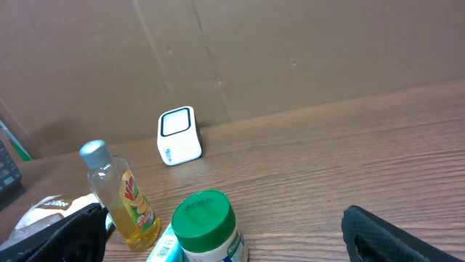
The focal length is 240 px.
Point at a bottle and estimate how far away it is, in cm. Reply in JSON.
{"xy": [115, 188], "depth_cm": 30.1}
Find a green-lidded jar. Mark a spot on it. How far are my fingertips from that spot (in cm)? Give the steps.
Where the fingertips would meet: pixel (229, 216), depth: about 9.5 cm
Green-lidded jar: pixel (204, 223), depth: about 23.6 cm
Ahead = object depth - fingertip depth = 23.6 - 9.5 = 14.1 cm
Right of the fingertips: about -2.6 cm
Down from the fingertips: about 5.9 cm
Total distance = sqrt(ahead^2 + right^2 + down^2) = sqrt(14.1^2 + (-2.6)^2 + 5.9^2) = 15.5 cm
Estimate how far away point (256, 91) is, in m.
0.611
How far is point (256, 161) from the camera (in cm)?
45.1
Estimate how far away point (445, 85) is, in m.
0.508
